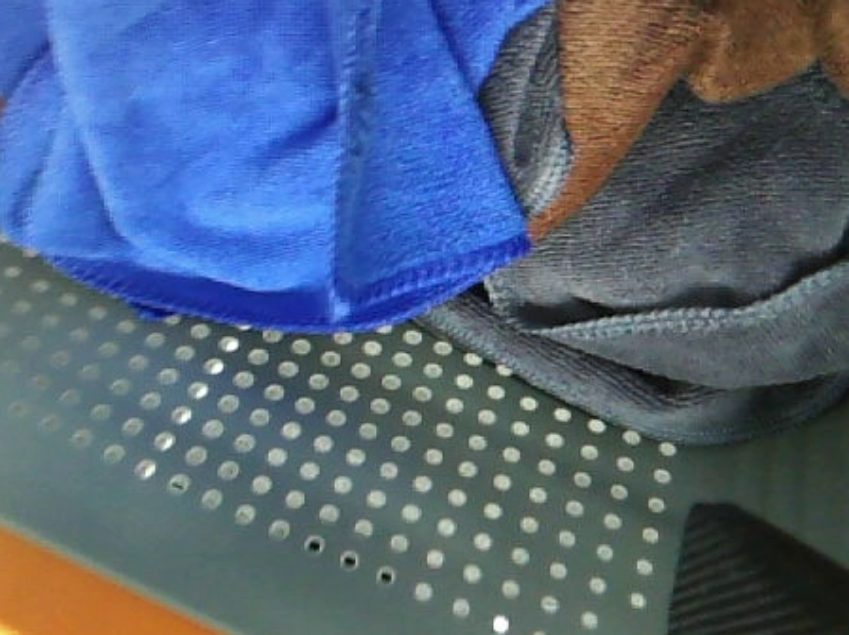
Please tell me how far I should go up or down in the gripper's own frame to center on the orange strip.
Target offset 7.7 cm down.
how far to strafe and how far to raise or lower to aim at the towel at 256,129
Move 1.2 cm left and 3.3 cm up.
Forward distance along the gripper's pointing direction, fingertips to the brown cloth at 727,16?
It's 11.6 cm.
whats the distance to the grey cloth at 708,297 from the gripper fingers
It's 15.4 cm.
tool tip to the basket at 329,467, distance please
approx 14.5 cm
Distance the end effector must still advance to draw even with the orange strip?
8.8 cm or so.
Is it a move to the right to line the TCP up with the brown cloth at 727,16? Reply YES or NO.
YES
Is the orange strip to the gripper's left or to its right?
For the orange strip, it's left.
